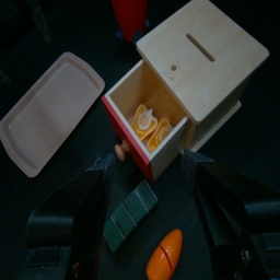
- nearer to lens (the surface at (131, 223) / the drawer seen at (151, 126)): the surface at (131, 223)
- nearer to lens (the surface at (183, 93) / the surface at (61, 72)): the surface at (183, 93)
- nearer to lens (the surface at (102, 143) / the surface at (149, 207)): the surface at (149, 207)
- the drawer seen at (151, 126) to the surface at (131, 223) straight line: 12.8 cm
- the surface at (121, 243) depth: 24.8 cm
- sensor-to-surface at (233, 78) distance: 23.5 cm
